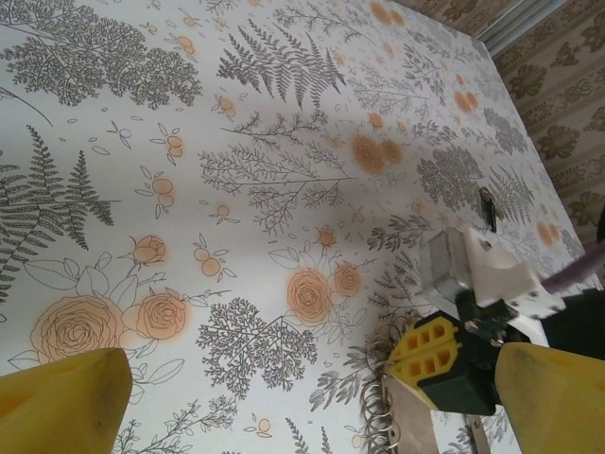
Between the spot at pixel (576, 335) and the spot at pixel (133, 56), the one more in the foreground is the spot at pixel (576, 335).
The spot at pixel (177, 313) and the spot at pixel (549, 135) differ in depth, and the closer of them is the spot at pixel (177, 313).
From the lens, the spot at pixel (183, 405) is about 0.201 m away.
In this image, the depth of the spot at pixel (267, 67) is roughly 0.338 m.
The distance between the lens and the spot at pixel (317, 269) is 0.287 m.
